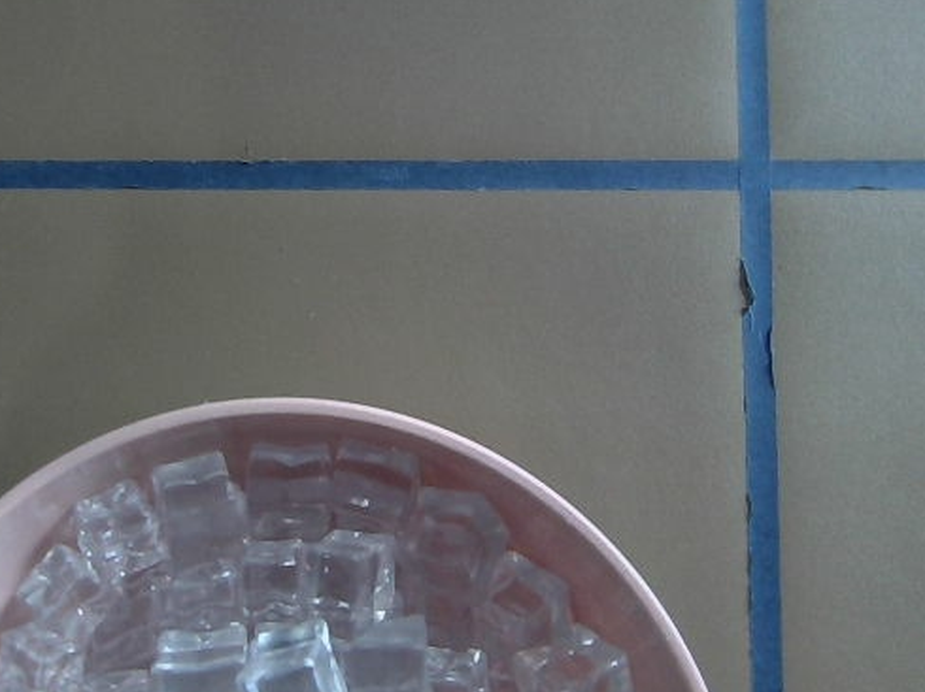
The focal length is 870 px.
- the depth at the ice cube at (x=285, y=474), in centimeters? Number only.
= 24.1
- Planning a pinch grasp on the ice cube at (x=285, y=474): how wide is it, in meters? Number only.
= 0.023
